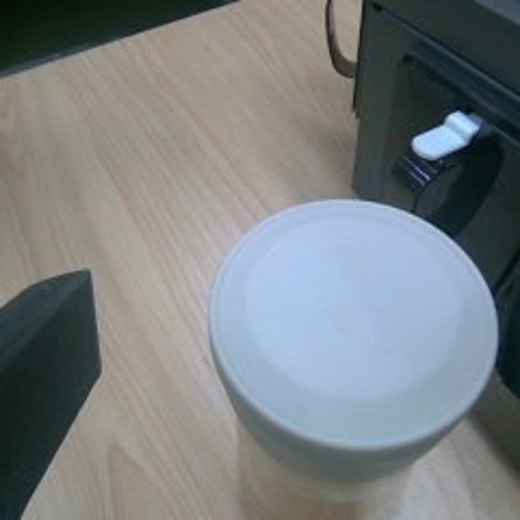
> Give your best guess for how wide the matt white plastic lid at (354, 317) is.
Close to 5.8 cm.
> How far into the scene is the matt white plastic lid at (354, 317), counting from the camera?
Somewhere near 10.7 cm.
